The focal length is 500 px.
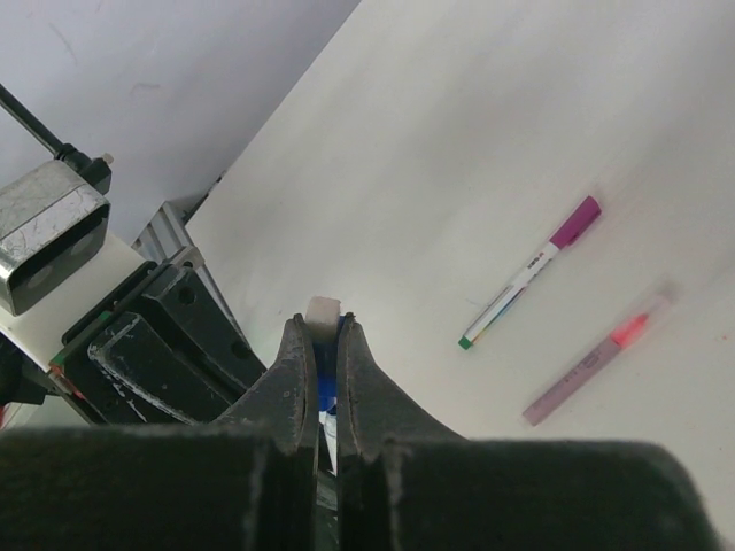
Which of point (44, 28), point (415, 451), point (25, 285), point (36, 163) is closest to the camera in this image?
point (415, 451)

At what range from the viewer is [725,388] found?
0.290m

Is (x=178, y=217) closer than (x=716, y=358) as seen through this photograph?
No

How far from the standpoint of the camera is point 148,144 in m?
0.623

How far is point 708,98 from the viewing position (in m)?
0.345

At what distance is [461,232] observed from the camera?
415mm

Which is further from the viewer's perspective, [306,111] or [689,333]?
[306,111]

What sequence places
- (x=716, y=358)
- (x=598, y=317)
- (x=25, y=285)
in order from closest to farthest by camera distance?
(x=25, y=285), (x=716, y=358), (x=598, y=317)

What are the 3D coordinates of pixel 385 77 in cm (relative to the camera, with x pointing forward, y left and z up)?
(52.6, -1.8, 21.0)

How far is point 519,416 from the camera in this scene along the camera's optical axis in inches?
13.59

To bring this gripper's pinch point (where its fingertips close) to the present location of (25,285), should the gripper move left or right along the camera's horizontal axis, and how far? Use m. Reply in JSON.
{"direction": "left", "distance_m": 0.098}

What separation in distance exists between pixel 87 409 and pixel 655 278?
0.329 m

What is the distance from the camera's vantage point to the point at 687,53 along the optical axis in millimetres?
362

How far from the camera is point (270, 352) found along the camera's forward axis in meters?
0.490

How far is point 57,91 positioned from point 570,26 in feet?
1.739

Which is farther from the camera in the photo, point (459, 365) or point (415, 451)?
point (459, 365)

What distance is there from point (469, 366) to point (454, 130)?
0.214m

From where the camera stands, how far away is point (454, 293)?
40.1cm

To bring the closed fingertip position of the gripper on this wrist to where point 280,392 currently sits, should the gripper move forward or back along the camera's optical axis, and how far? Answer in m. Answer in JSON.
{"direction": "back", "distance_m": 0.059}

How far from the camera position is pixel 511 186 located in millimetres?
403

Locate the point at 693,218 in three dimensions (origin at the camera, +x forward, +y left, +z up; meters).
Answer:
(0.327, -0.206, 0.036)

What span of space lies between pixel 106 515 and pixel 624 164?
0.398m

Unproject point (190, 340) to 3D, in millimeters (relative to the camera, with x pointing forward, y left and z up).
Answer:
(194, 71, -26)

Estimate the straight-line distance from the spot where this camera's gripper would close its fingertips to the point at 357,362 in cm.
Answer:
4.2

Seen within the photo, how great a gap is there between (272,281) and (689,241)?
14.33 inches

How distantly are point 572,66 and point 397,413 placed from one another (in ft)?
1.351

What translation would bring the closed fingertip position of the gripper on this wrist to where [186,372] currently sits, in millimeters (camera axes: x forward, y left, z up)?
(41, 59, -21)
